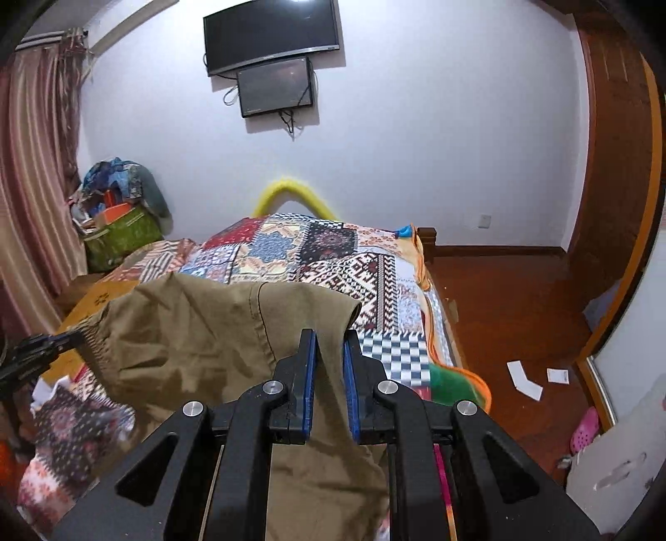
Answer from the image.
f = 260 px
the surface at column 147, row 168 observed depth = 1.36m
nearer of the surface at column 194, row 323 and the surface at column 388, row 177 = The surface at column 194, row 323
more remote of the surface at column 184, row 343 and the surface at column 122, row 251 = The surface at column 122, row 251
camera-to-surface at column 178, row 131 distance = 1.23m
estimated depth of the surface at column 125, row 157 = 1.30m
